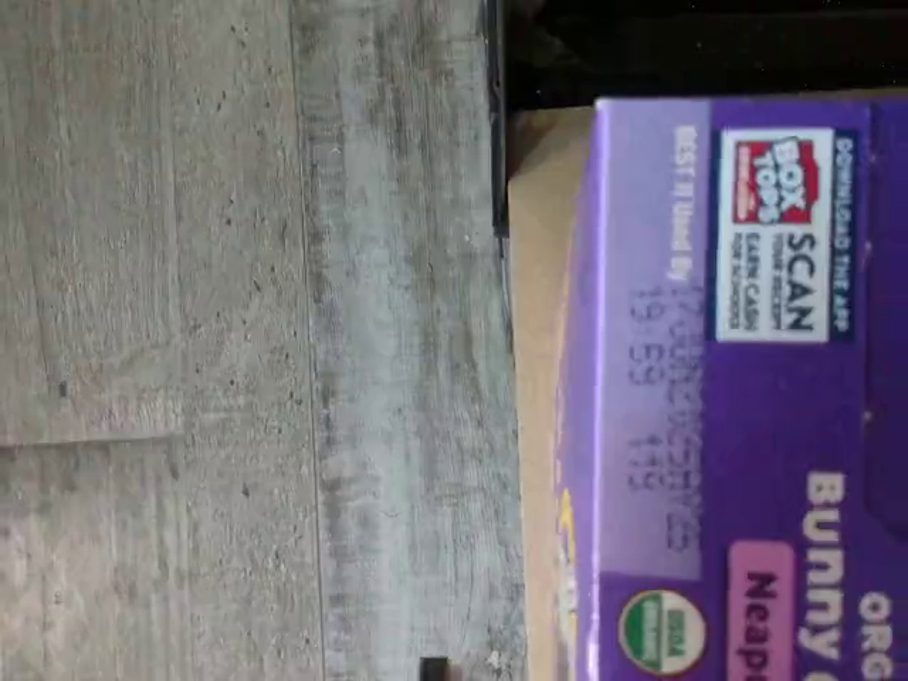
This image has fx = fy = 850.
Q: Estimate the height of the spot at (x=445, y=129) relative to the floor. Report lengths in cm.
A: 0.0
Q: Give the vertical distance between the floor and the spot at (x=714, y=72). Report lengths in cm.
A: 10.7
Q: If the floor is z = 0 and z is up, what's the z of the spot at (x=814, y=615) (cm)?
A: 27.5
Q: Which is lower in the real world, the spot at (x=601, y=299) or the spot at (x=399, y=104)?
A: spot at (x=399, y=104)
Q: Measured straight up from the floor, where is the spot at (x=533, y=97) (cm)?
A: 8.1
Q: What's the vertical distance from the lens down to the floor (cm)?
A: 37.6
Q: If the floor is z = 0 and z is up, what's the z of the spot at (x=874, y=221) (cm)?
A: 27.6
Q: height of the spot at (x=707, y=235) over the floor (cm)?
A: 27.5
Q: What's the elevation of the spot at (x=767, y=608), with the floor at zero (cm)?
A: 27.5
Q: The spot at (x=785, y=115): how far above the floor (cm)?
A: 27.6
